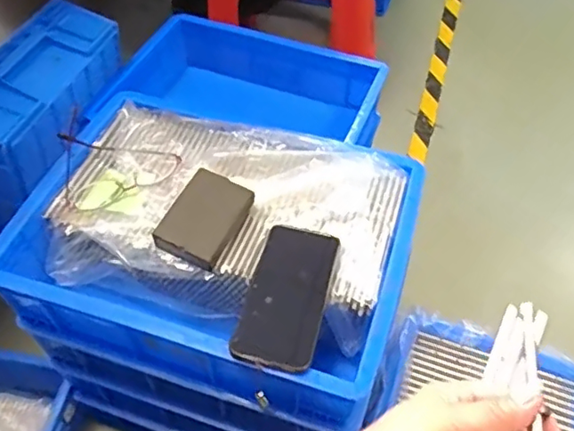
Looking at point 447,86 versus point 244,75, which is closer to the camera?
point 244,75

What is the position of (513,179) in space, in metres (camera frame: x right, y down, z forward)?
(0.493, -0.078, 1.240)

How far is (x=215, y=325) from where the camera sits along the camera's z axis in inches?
24.97

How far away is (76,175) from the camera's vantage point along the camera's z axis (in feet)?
2.17

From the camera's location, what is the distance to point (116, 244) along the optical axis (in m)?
0.61

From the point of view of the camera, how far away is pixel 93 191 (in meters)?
0.64

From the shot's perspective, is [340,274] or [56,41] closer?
[340,274]

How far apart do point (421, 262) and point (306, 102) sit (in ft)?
1.28

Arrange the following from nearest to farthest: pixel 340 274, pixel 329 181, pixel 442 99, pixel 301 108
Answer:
pixel 340 274, pixel 329 181, pixel 301 108, pixel 442 99

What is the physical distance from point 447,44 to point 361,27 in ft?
1.43

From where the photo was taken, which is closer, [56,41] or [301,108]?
[56,41]

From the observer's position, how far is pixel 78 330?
624mm

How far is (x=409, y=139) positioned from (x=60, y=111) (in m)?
0.72

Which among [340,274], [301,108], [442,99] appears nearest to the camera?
[340,274]

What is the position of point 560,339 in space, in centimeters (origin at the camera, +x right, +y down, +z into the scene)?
(49.4, 22.4, 103.1)

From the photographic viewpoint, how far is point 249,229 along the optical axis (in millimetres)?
634

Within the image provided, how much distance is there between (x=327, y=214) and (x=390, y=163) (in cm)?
9.8

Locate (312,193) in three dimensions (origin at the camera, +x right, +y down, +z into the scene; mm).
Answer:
(30, -25, 653)

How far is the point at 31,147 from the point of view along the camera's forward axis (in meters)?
0.78

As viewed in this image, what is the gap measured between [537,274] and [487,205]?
18.5 cm

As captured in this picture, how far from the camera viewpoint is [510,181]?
1238 mm

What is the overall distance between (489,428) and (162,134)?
514mm

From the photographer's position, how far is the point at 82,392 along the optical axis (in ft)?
2.61
